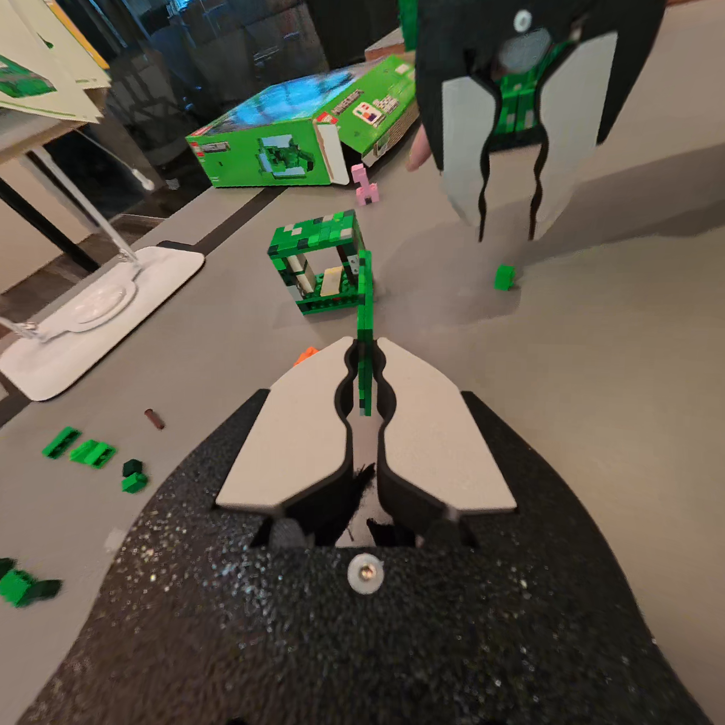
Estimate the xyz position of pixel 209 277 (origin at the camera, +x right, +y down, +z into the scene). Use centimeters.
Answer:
(-17.8, -9.9, 35.4)

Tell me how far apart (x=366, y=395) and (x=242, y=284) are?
0.24 m

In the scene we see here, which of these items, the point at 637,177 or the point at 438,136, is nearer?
the point at 438,136

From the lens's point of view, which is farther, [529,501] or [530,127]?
[530,127]

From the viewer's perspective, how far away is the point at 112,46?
131.33 inches

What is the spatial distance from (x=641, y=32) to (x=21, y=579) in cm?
41.0

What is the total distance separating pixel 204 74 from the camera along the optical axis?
3.13m

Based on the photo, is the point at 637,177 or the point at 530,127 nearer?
the point at 637,177

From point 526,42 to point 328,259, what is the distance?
0.677 ft

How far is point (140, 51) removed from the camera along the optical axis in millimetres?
2975

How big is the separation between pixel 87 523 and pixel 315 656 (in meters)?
0.24

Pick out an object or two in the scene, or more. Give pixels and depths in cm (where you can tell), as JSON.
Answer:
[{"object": "green set box", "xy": [282, 145], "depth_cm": 39.9}, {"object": "brown pin", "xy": [154, 418], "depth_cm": 23.4}, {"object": "flat green tiled lego panel", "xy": [364, 313], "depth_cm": 12.6}, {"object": "hollow green cube-shaped lego build", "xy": [318, 263]}]

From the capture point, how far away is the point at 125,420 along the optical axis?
248 mm

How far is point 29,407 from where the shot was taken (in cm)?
29.2

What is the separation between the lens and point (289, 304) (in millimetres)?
284

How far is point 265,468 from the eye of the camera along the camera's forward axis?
0.07 metres

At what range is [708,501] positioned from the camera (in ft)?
0.42

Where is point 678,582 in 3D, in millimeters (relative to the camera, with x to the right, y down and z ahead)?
(122, 85, 117)
